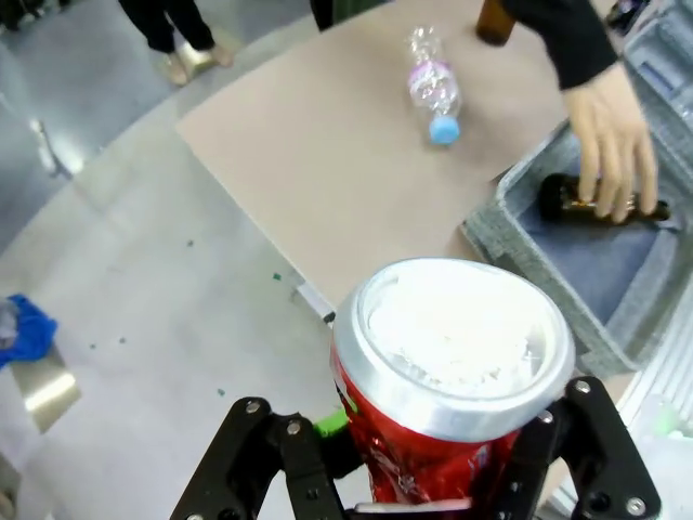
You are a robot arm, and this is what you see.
The point at column 39, row 376 is how far from the camera? (Unit: mm)

1169 mm

Please determine whether the point at column 73, row 221 is closer to the camera than the dented red can located at column 455, row 359.

no

What's the z-distance of the point at column 130, row 198 from the camera? (Unit: mm)

1398 mm

How far away does the point at column 246, row 92 sit from the point where this was shot? (Unit: mm)

456 mm

State how much farther from the camera the point at column 49, row 315 is than the point at column 326, row 105. (Unit: mm)

795 mm

Are the camera and the point at column 345, row 167 separated by more than 900 mm?

no

